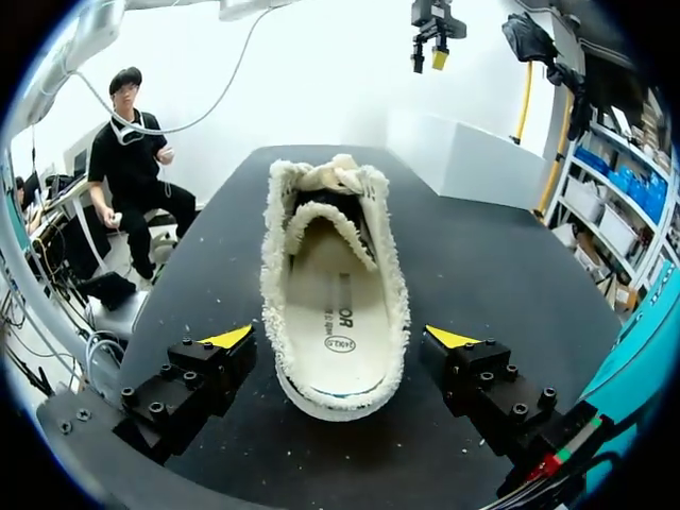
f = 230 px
How far off is the firmer rubber sole at column 336, row 415 from whoever took this picture? Tell me briefly.
That's 8.8 centimetres.
Does the tongue at column 330, row 218 fall at a range of less than 6 centimetres from the camera? True or false?
false
Please give distance of the tongue at column 330, row 218 from the spot at pixel column 216, row 165. Tell me briefly.
My estimate is 166.4 centimetres.
